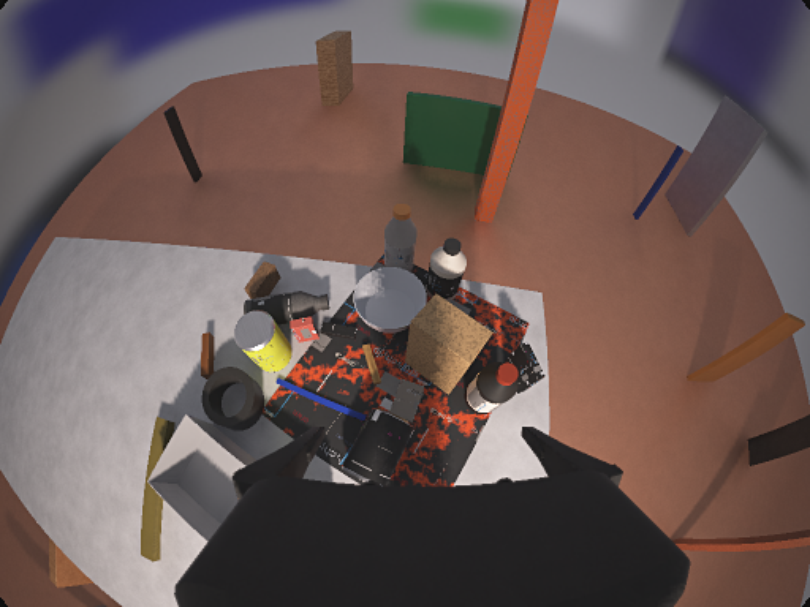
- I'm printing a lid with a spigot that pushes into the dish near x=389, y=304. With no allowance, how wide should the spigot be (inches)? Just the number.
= 5
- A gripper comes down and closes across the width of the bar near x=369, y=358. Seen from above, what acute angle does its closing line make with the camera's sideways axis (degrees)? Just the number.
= 23
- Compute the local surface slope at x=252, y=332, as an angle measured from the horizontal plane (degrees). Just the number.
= 0
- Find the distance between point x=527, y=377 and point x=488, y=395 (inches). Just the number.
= 4
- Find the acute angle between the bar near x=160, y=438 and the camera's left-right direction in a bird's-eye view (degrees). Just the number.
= 87
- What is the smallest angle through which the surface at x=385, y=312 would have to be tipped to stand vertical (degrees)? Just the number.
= 90
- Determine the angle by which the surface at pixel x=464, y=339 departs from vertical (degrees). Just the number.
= 90
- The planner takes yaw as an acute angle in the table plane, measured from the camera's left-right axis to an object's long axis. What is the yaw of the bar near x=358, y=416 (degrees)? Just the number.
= 19
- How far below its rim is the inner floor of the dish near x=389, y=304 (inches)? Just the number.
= 2
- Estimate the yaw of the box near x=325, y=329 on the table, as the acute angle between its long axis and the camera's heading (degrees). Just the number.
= 86
